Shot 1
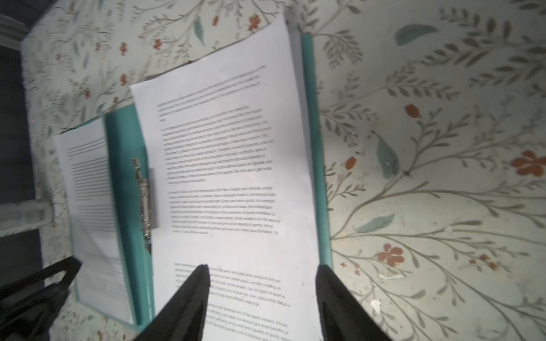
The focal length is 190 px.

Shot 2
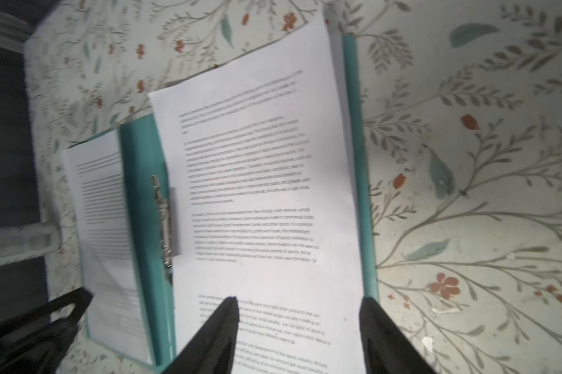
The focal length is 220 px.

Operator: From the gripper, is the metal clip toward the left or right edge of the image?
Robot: Left
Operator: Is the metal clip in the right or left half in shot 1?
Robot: Left
